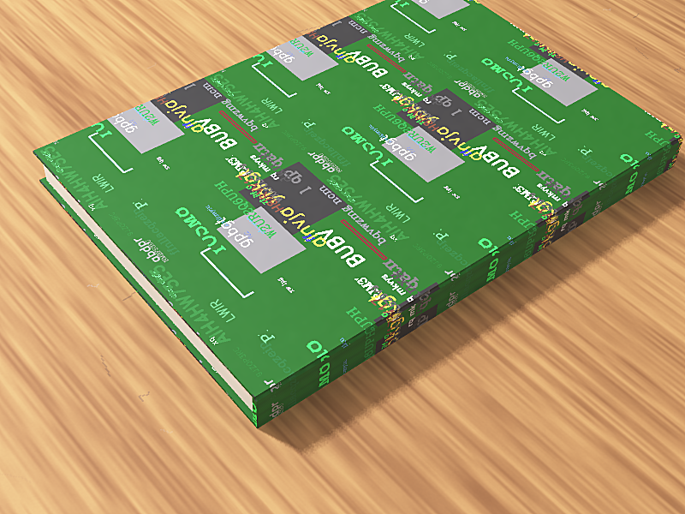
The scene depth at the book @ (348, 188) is 34.6 cm.
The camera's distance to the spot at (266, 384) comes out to 28.9 cm.
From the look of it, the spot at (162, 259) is 32.0 cm from the camera.
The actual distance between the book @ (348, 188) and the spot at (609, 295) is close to 9.2 cm.
